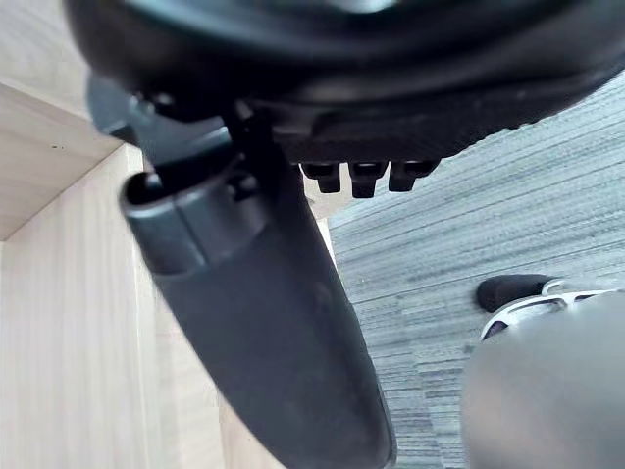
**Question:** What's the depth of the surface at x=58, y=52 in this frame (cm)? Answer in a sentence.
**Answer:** It's roughly 20.6 cm from the lens.

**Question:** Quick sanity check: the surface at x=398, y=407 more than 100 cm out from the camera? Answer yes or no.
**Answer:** no

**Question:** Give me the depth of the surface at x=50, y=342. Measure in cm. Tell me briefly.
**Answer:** Around 31.2 cm.

